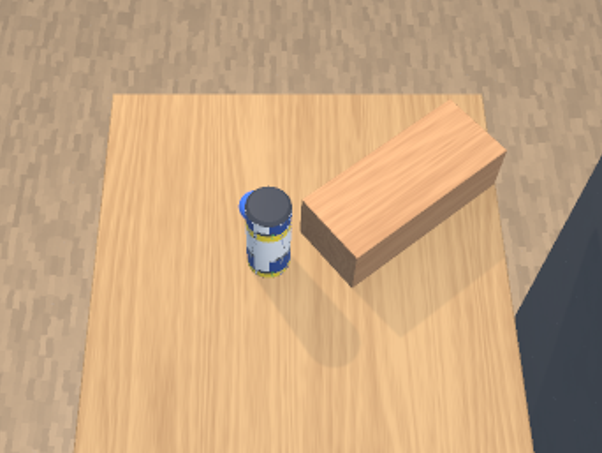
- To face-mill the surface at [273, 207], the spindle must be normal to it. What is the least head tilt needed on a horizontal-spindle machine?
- 90°
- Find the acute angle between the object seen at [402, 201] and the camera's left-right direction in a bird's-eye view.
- 39°
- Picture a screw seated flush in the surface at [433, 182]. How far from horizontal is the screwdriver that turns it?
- 90°
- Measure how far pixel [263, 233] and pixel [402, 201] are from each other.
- 0.18 m
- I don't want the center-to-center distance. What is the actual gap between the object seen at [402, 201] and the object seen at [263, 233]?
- 0.03 m
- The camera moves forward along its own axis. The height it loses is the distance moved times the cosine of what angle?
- 30°
